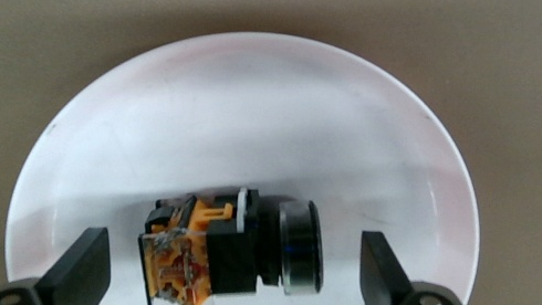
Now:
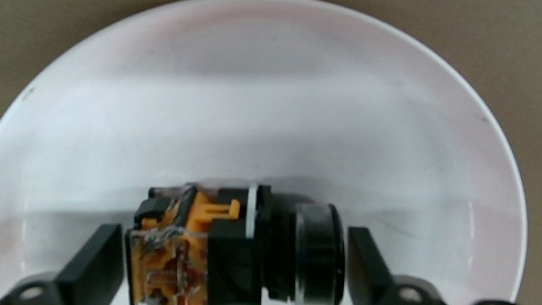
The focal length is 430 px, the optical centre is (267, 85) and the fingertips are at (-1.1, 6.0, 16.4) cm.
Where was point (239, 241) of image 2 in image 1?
[232, 236]
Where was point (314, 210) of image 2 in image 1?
[295, 206]
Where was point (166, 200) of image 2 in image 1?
[171, 209]
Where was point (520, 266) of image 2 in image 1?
[477, 237]
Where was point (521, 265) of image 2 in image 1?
[477, 236]
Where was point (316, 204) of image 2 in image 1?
[297, 202]
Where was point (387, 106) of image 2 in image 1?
[350, 114]
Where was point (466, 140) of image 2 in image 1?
[417, 137]
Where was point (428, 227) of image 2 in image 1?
[398, 214]
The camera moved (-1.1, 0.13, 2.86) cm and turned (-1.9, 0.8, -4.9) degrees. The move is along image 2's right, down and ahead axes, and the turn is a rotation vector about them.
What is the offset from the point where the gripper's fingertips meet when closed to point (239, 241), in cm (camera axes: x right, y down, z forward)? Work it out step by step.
Same point in image 1: (232, 236)
Lens distortion: small
Corrected for the turn = (232, 236) rotated by (1.9, -0.8, 4.9) degrees = (214, 217)
Parallax in x = 214 - 239 = -25 px
Pixels from centre = 214 - 267 = -53 px
Depth = (focal length · move right - pixels from centre · move ahead) / parallax = (430 · (-1.1) - (-53) · 2.86) / (-25) = (-473 - (-151.58)) / (-25) = -321.42 / (-25) = 12.9 cm
Right of the camera = (x - centre x) · depth / focal length = (239 - 267) · 12.9 / 430 = -0.8 cm
Down from the camera = (y - centre y) · depth / focal length = (241 - 85) · 12.9 / 430 = 4.7 cm
Offset = (right, down, depth) - fingertips = (-0.8, 4.7, 12.9) - (-1.1, 6.0, 16.4) = (0.3, -1.3, -3.5) cm
Is that point where the fingertips would close? maybe
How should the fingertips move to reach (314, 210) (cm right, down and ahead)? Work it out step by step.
Same point in image 1: (295, 206)
Lens distortion: small
Corrected for the turn = (295, 206) rotated by (1.9, -0.8, 4.9) degrees = (279, 192)
Parallax in x = 279 - 314 = -35 px
Pixels from centre = 279 - 267 = 12 px
Depth = (focal length · move right - pixels from centre · move ahead) / parallax = (430 · (-1.1) - 12 · 2.86) / (-35) = (-473 - 34.32) / (-35) = -507.32 / (-35) = 14.5 cm
Right of the camera = (x - centre x) · depth / focal length = (314 - 267) · 14.5 / 430 = 1.6 cm
Down from the camera = (y - centre y) · depth / focal length = (210 - 85) · 14.5 / 430 = 4.2 cm
Offset = (right, down, depth) - fingertips = (1.6, 4.2, 14.5) - (-1.1, 6.0, 16.4) = (2.7, -1.8, -1.9) cm
Is that point where the fingertips would close? no
